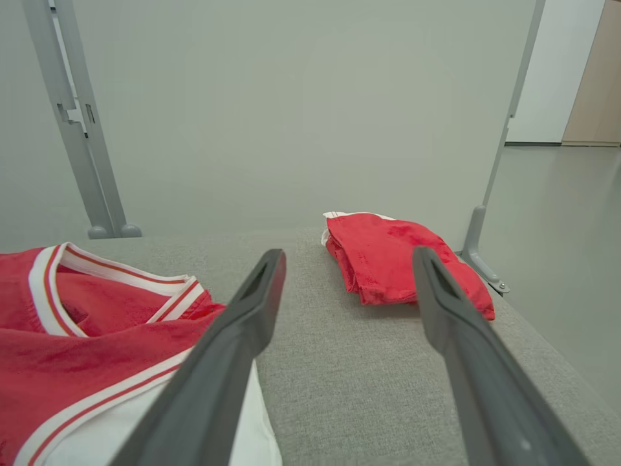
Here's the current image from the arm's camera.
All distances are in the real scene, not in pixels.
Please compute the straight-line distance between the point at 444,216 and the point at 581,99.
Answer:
309.8 cm
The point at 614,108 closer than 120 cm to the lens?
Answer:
no
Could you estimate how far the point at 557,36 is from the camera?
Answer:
248.3 cm
